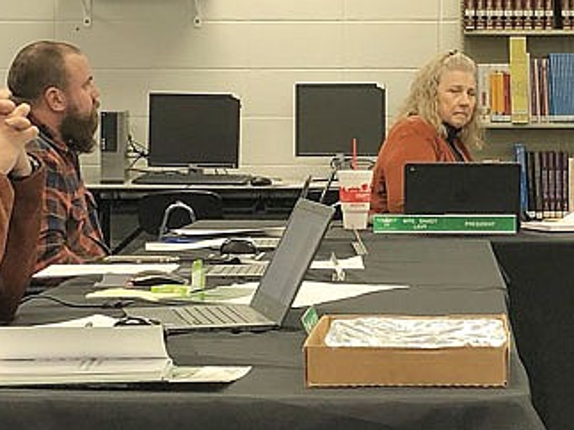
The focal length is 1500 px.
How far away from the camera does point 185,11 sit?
275 inches

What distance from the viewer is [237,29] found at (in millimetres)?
6967

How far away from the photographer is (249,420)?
2076mm

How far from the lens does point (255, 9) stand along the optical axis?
6.95 meters

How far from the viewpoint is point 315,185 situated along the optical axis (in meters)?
6.26

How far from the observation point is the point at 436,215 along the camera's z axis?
13.9 ft

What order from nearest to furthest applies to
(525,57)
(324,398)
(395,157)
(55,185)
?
(324,398)
(55,185)
(395,157)
(525,57)

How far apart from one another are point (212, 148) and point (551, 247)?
2.88 metres

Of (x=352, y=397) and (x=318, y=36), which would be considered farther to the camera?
(x=318, y=36)

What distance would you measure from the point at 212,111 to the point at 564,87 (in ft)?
5.15

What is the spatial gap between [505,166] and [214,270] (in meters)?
1.05

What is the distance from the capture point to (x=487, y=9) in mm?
6590

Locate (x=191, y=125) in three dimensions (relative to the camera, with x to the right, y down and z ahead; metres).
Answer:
(-0.43, -0.40, 6.75)

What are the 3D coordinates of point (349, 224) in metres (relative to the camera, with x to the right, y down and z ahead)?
(0.18, 0.03, 4.41)

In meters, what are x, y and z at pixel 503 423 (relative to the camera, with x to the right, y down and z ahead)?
(0.29, 0.28, 2.05)

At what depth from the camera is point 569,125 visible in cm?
655

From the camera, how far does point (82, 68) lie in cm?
417

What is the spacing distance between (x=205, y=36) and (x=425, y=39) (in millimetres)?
1021

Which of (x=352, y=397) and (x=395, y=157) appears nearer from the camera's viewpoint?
(x=352, y=397)

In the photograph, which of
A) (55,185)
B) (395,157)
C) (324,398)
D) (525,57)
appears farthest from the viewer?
(525,57)

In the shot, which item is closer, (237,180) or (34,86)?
(34,86)

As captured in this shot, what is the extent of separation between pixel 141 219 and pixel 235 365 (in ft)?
12.1

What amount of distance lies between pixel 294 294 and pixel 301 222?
0.27 m
